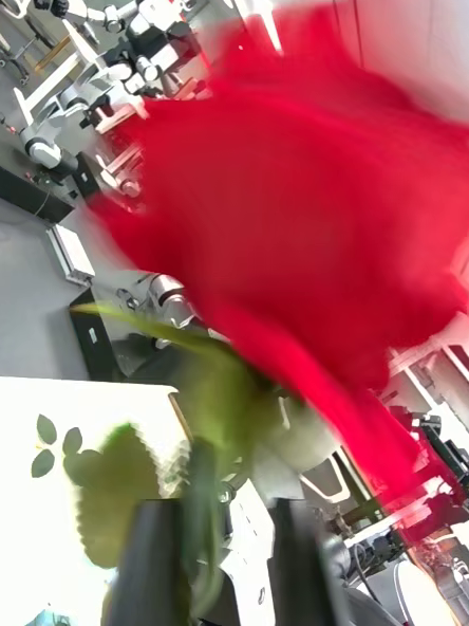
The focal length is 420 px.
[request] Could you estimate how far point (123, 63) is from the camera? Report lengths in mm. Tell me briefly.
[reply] In this image, the depth of point (123, 63) is roughly 2326 mm.
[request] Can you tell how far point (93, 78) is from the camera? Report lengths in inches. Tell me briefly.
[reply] Point (93, 78) sits 90.4 in from the camera.
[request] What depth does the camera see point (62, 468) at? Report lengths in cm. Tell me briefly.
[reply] In this image, the depth of point (62, 468) is roughly 56.1 cm.
